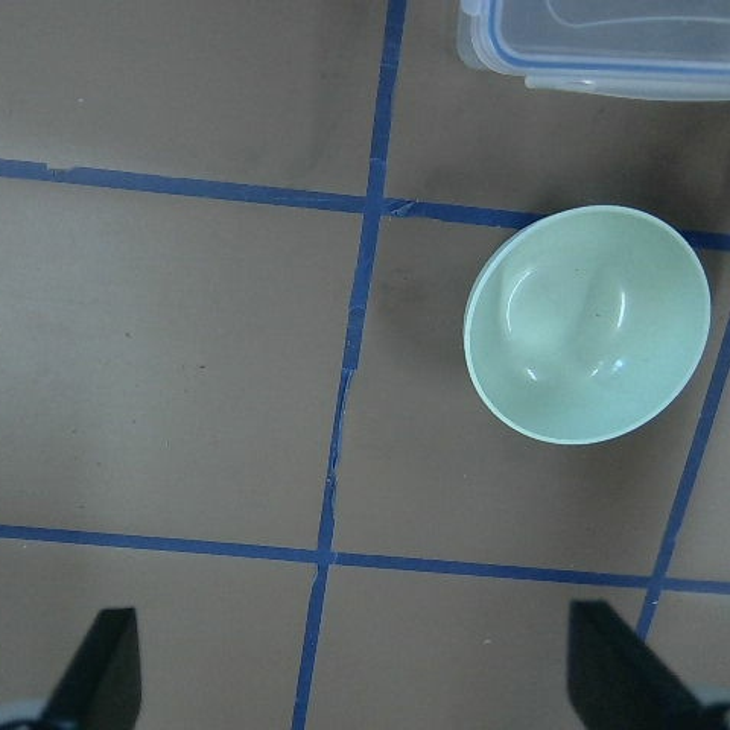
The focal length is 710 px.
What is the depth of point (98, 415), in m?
0.458
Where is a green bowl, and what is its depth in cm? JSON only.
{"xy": [586, 333], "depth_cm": 43.9}
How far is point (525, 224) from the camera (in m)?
0.425
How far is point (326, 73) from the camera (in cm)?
39.8
